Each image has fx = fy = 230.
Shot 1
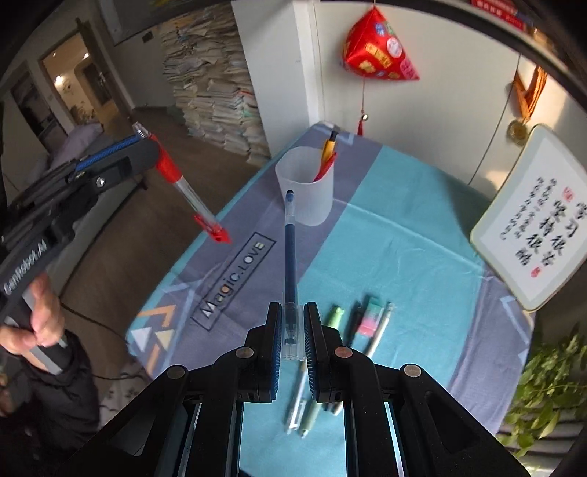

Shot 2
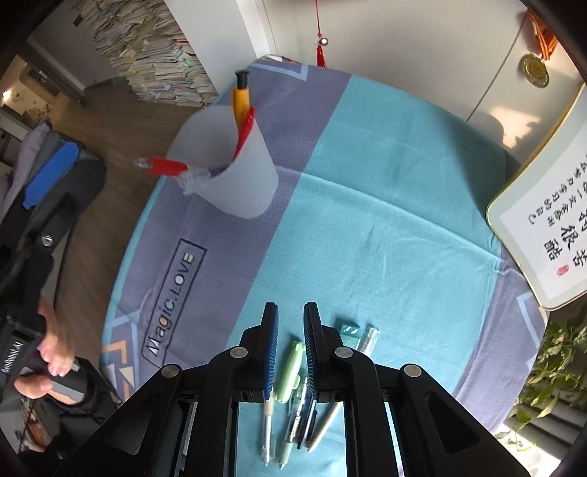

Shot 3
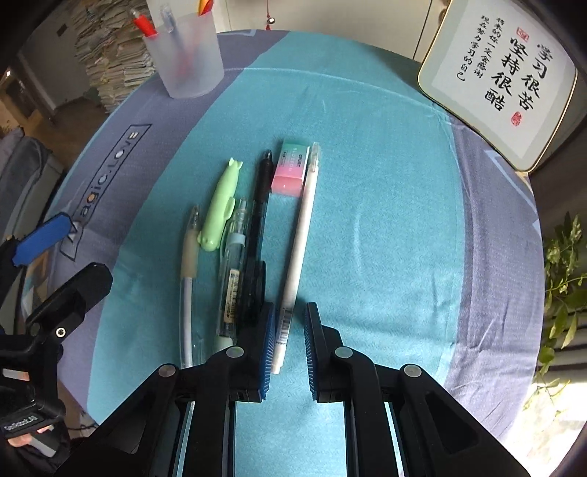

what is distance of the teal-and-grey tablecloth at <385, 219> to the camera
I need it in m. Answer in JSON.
{"estimate_m": 0.144}
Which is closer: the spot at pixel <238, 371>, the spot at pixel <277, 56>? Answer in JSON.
{"estimate": "spot at pixel <238, 371>"}
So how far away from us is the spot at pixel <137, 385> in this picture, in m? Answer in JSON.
{"estimate_m": 0.109}
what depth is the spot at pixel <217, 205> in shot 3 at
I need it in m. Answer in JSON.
{"estimate_m": 0.136}
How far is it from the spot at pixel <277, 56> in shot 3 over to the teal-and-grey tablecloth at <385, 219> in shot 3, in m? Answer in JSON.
{"estimate_m": 0.261}
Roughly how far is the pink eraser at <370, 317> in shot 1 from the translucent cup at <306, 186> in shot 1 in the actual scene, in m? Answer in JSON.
{"estimate_m": 0.175}
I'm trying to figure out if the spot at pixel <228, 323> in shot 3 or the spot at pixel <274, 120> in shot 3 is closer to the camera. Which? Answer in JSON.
{"estimate": "spot at pixel <228, 323> in shot 3"}
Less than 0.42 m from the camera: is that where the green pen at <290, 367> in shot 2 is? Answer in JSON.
{"estimate": true}
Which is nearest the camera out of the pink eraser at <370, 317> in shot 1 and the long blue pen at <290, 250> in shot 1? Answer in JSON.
{"estimate": "long blue pen"}
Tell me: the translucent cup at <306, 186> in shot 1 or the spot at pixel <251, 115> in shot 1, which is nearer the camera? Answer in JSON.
{"estimate": "translucent cup at <306, 186> in shot 1"}
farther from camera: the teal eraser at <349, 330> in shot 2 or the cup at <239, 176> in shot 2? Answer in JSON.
{"estimate": "teal eraser"}
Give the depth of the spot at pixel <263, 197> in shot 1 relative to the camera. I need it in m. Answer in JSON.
{"estimate_m": 0.375}
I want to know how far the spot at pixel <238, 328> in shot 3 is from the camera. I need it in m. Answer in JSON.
{"estimate_m": 0.117}
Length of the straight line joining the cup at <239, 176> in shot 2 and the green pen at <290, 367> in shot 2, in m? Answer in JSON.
{"estimate_m": 0.169}
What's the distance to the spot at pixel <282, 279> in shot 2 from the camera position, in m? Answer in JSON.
{"estimate_m": 0.214}
